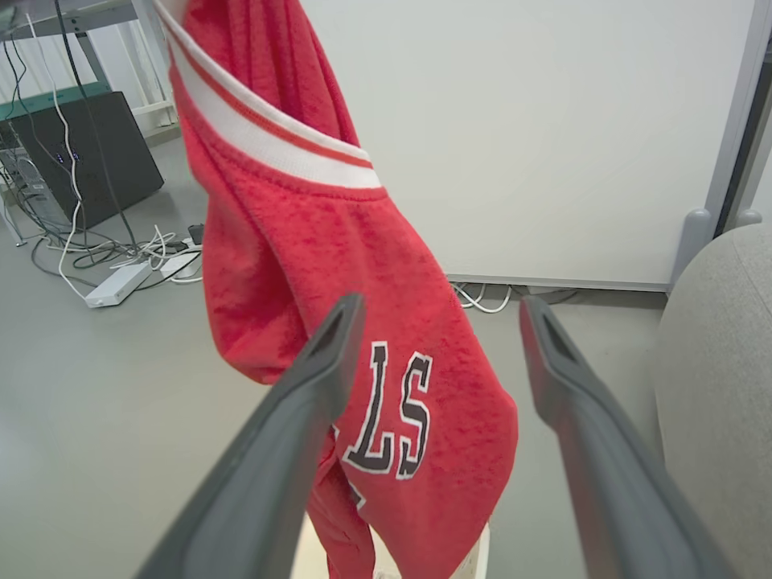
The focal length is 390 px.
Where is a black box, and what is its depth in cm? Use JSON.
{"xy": [87, 153], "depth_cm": 151.1}
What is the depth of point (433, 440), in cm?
18.3
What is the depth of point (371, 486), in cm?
17.1
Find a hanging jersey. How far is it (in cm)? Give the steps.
Pixel: (319, 242)
Edges: (213, 338), (420, 236)
Span in pixels = sqrt((420 - 213)**2 + (338 - 236)**2) = 231 px
Real span ~ 8.3 cm
Depth = focal length * real span / span in pixels = 390 * 8.3 / 231 = 14.0 cm
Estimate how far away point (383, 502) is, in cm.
17.6
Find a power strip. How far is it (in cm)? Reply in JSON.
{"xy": [117, 283], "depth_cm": 111.2}
